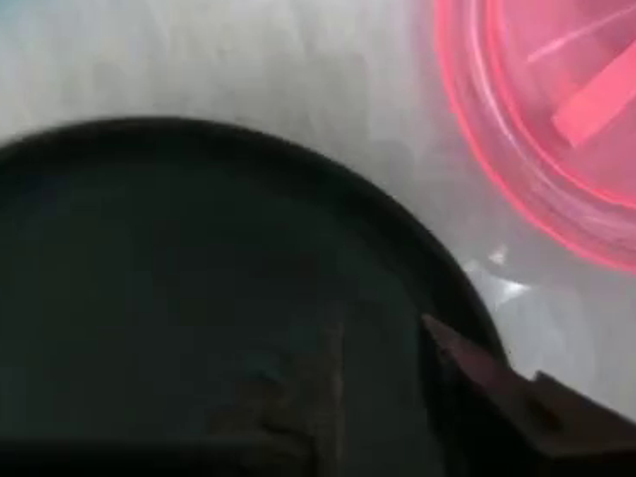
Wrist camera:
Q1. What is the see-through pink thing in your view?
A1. It looks like a round plastic lid or container, only partly in view.

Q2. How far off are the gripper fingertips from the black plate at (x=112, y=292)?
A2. roughly 9 centimeters

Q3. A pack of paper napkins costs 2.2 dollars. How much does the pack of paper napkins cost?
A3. The pack of paper napkins costs 2.2 dollars.

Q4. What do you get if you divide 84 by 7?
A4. It comes to 12

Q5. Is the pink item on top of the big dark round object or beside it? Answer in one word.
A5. Beside

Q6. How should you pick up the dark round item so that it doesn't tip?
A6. Grip its rim and keep it level

